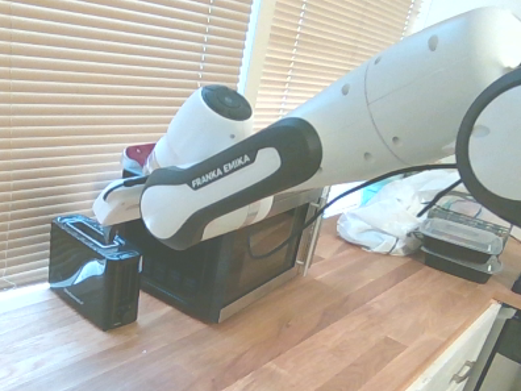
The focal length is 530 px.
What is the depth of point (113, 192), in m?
0.728
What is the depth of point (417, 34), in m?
0.429
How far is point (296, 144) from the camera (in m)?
0.478
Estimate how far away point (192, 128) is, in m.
0.650
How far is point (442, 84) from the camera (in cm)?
40.1
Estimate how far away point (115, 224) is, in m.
0.821
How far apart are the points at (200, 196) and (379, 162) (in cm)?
18.6
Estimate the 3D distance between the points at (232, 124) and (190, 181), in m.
0.113
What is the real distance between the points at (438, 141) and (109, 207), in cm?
45.2
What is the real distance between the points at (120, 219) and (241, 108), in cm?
25.3
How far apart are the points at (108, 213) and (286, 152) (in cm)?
34.2
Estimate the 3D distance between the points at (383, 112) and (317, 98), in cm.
7.2
